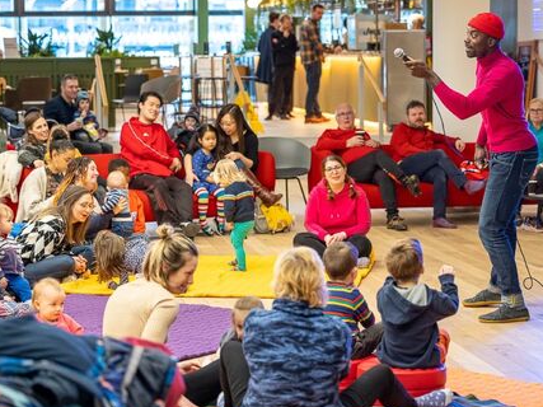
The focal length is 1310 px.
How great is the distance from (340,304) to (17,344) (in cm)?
294

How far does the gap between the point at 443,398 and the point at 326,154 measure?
18.3ft

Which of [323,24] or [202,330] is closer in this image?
[202,330]

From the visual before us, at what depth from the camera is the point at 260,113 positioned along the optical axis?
2181 centimetres

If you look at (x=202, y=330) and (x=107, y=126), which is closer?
(x=202, y=330)

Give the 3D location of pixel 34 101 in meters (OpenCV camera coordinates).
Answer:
(-3.28, -1.42, 18.23)

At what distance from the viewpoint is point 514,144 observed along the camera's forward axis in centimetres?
699

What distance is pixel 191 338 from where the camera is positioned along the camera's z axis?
22.7 feet

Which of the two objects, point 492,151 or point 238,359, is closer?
point 238,359

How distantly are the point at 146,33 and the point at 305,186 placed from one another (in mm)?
19981

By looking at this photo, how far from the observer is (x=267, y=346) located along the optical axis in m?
4.47

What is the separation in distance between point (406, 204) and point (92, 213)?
3.15 metres

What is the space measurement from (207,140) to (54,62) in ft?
32.6

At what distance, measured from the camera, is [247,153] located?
35.6ft

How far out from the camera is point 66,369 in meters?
2.74

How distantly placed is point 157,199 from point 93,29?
23154mm

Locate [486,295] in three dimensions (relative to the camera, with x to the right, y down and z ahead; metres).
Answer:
(1.25, 0.54, 7.61)

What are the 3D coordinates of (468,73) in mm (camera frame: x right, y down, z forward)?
(2356, -1558, 15630)

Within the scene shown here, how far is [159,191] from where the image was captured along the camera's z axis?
1036 centimetres

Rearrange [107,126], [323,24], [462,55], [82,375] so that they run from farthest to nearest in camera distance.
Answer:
1. [323,24]
2. [107,126]
3. [462,55]
4. [82,375]

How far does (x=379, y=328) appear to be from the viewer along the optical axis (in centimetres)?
574

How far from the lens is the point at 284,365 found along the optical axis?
4.45 metres

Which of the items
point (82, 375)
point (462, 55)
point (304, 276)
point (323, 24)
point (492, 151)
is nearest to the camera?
point (82, 375)
